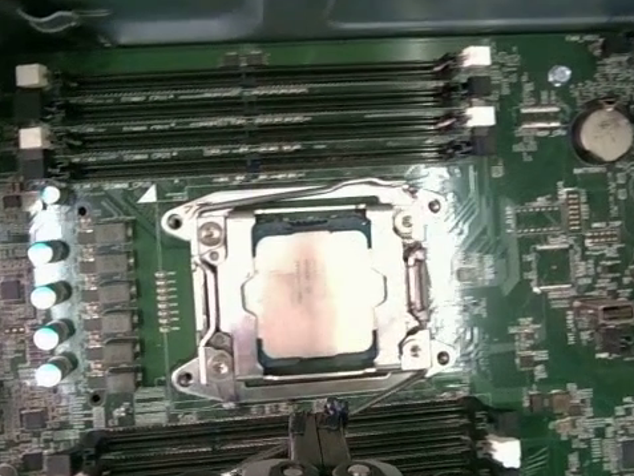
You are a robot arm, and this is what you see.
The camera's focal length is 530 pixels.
Farther one, pixel (572, 133) or pixel (45, 87)?
pixel (572, 133)

Pixel (479, 196) is how far from the camera, in inches?
7.9 inches

Report the point-to-point distance between the cpu at (311, 297) and pixel (572, 133). Answer in inches.
4.6 inches

Let me know the depth of the cpu at (311, 297). Answer in inches.
7.3 inches

What depth does the camera see pixel (332, 201) at, in inches?
7.5 inches

Would you say pixel (1, 111) lies more than 10 inches from where the camera is? Write 1 for yes and 0 for no.
0

Looking at this photo, what's the depth of pixel (465, 165), in inches?
7.9 inches

the depth at pixel (79, 87), in inches?
7.0 inches

